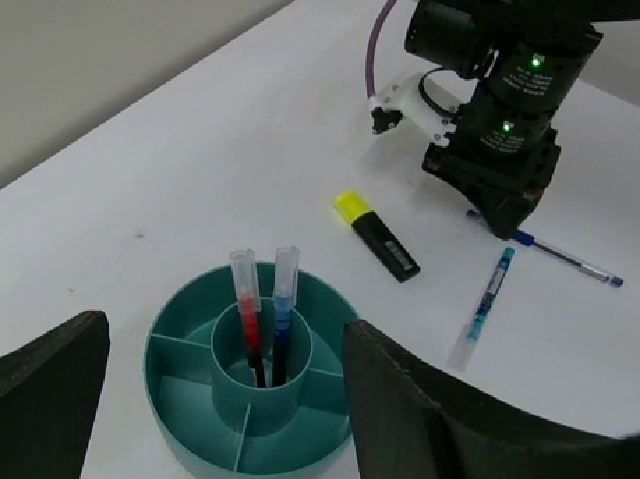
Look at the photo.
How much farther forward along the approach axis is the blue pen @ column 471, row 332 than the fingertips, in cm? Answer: About 17.4 centimeters.
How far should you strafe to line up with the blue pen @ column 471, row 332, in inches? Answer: 7.9 inches to the right.
